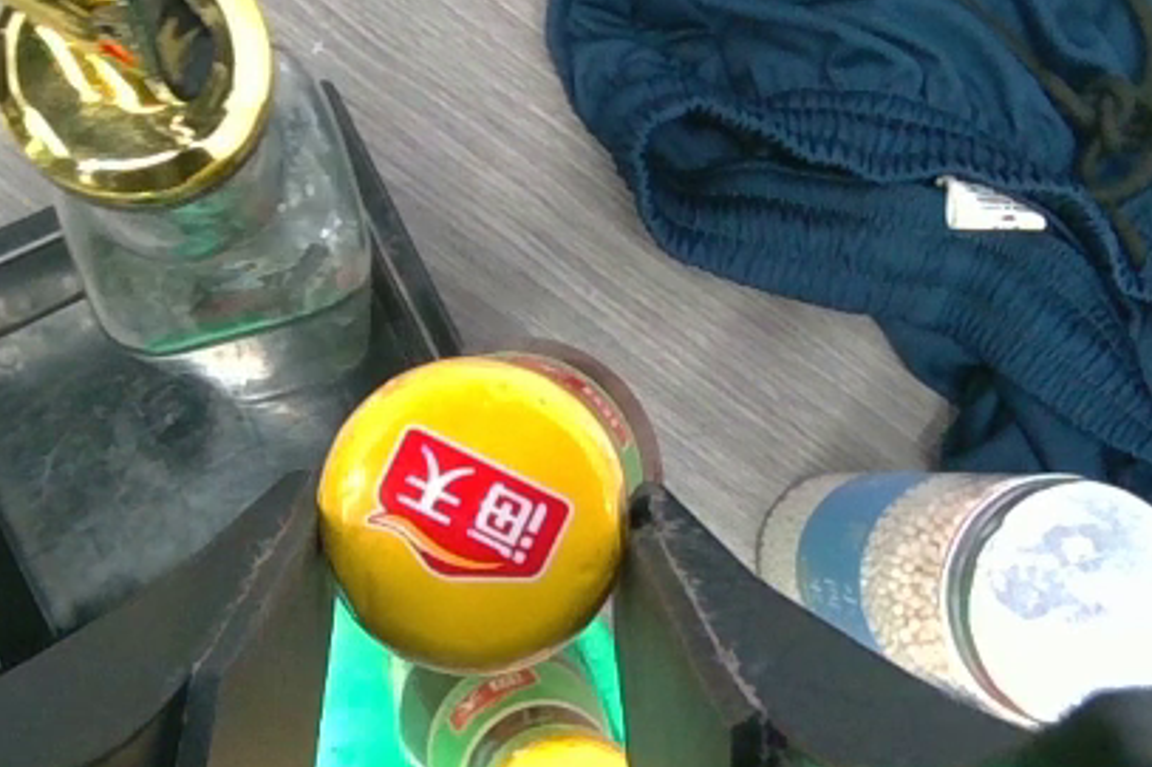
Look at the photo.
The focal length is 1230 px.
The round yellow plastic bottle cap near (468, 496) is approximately 31 millimeters in width.
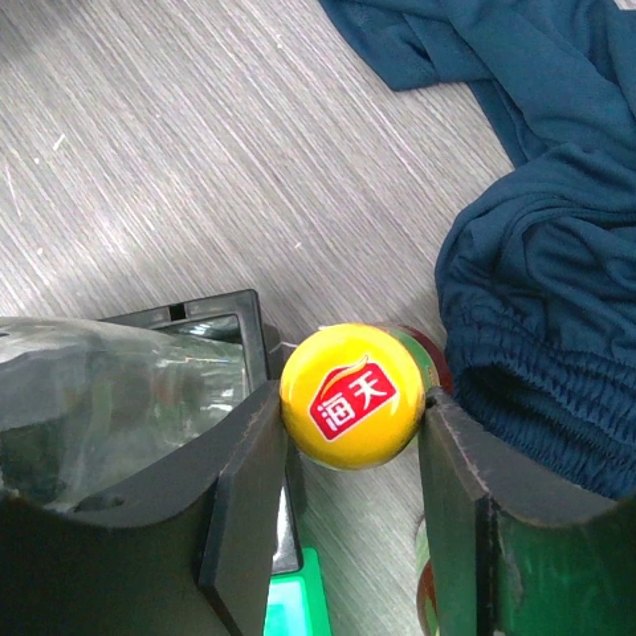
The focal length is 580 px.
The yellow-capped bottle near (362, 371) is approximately 32 millimeters in width.
